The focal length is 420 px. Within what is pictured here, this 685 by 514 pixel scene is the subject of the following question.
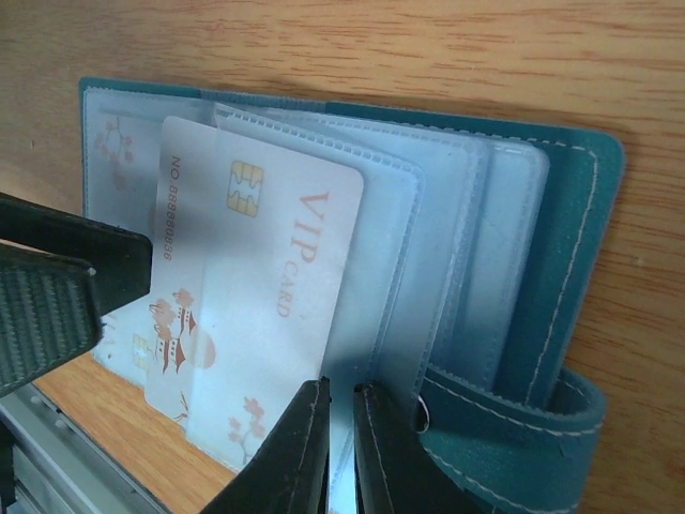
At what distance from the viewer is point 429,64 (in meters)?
0.08

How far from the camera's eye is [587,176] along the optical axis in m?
0.07

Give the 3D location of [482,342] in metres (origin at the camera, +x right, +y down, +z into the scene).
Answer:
(0.026, 0.016, 0.078)

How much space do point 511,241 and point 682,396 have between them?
38mm

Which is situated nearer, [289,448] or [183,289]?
[289,448]

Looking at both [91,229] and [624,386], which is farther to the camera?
[91,229]

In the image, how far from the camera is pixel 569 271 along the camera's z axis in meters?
0.07

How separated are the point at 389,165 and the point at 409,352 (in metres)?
0.04

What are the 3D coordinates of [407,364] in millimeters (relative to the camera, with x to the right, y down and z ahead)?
(13, 22, 82)

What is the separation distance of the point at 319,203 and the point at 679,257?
0.204 ft

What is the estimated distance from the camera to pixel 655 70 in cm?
6.4

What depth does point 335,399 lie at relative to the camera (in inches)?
3.62

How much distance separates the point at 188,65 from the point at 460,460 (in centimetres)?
12.1

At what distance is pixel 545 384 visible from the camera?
74 millimetres

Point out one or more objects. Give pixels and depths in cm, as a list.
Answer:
- VIP card (268,245): 9.4 cm

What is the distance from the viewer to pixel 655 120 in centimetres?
6.5

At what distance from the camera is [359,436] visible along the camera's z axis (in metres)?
0.07

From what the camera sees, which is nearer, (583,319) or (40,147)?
(583,319)
